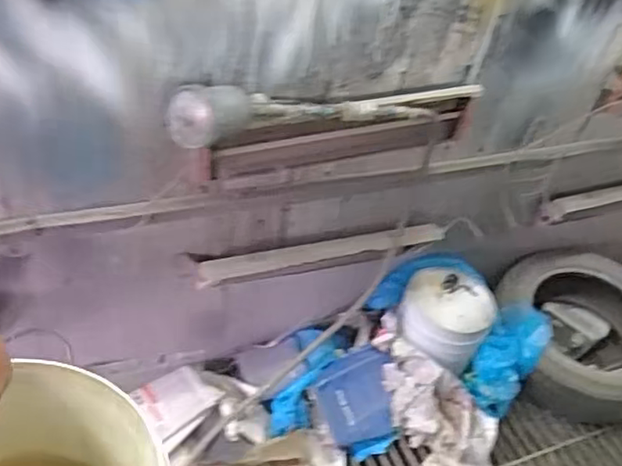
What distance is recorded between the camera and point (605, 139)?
1617 millimetres

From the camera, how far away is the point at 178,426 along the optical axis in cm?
151.3

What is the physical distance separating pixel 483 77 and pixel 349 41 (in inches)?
14.92

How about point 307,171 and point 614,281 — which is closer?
point 307,171

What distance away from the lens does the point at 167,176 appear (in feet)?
3.878

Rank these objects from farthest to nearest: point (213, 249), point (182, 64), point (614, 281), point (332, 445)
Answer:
point (614, 281), point (332, 445), point (213, 249), point (182, 64)

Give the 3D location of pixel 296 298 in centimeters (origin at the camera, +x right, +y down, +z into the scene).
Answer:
(-4.0, 17.2, 157.9)

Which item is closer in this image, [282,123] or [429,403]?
[282,123]

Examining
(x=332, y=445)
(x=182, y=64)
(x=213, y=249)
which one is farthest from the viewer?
(x=332, y=445)

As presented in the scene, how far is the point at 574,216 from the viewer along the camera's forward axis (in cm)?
178.8

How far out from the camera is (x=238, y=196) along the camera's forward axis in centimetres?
127.2

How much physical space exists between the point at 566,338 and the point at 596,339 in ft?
0.335

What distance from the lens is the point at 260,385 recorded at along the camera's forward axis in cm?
153.9

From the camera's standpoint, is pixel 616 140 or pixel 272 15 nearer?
pixel 272 15

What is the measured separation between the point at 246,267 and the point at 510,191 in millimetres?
747

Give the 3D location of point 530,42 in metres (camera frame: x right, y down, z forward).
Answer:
(0.486, -0.423, 1.338)

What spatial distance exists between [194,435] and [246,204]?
62.0 centimetres

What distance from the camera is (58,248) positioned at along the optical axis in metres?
1.167

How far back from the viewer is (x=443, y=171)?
1495 mm

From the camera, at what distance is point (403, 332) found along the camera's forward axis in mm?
1610

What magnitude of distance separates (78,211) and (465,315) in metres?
1.005

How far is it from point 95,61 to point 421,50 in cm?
65.8

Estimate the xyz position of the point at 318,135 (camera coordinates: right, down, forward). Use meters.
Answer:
(0.016, -0.198, 1.220)
